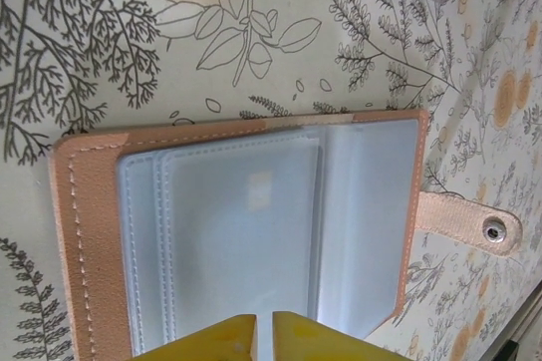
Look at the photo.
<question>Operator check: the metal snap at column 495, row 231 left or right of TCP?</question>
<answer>Right</answer>
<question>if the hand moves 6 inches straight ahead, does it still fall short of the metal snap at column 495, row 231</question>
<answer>No</answer>
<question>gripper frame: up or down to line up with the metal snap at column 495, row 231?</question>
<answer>Down</answer>
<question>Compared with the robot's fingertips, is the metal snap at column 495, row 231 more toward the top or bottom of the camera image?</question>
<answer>Top</answer>
